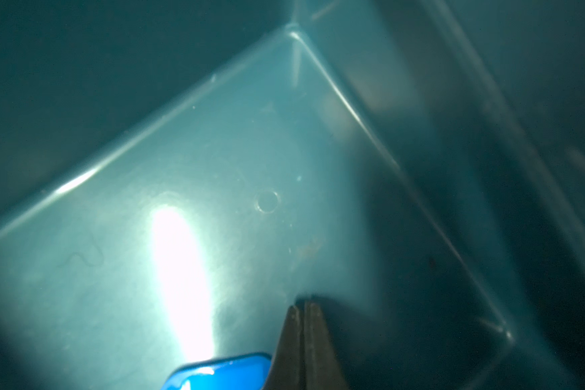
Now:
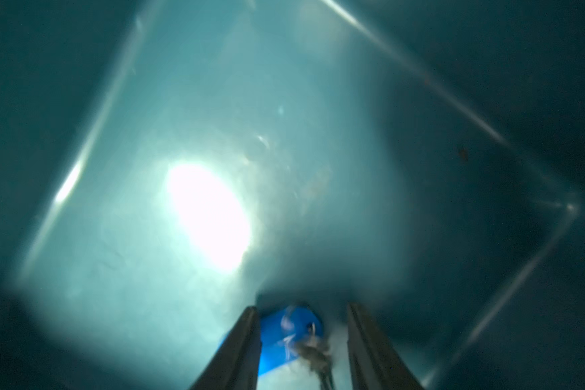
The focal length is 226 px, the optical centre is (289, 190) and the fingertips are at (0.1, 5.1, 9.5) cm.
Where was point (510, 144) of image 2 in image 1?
[468, 267]
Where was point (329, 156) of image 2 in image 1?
[325, 227]
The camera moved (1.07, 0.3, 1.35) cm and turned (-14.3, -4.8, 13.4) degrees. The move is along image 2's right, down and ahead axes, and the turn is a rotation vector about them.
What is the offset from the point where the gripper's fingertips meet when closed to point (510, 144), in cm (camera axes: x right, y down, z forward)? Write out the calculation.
Same point in image 1: (468, 267)
Lens distortion: small, but non-square pixels can throw off triangulation
Depth by eye: about 10.2 cm
Right of the camera = (x - centre x) * depth / focal length = (510 - 289) * 10.2 / 226 = 10.0 cm
Down from the camera = (y - centre y) * depth / focal length = (144 - 190) * 10.2 / 226 = -2.1 cm
Offset = (right, down, depth) - fingertips = (10.0, -2.1, 10.2) - (0.1, 5.1, 9.5) = (9.9, -7.2, 0.7) cm
Would the fingertips close on that exact spot? no
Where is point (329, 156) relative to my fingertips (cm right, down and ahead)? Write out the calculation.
Same point in image 1: (325, 227)
Lens distortion: small
Corrected for the turn = (325, 227) rotated by (14.3, 4.8, -13.4) degrees = (346, 159)
Disparity in x = 346 - 329 = 17 px
Pixels from centre = 346 - 289 = 57 px
Depth = (focal length * move right - pixels from centre * move ahead) / disparity = (226 * 1.07 - 57 * 1.35) / 17 = (241.82 - 76.95) / 17 = 164.87 / 17 = 9.7 cm
Right of the camera: about 1.7 cm
Down from the camera: about -1.3 cm
Offset = (right, down, depth) - fingertips = (1.7, -1.3, 9.7) - (0.1, 5.1, 9.5) = (1.6, -6.4, 0.2) cm
Would the fingertips close on that exact spot? no
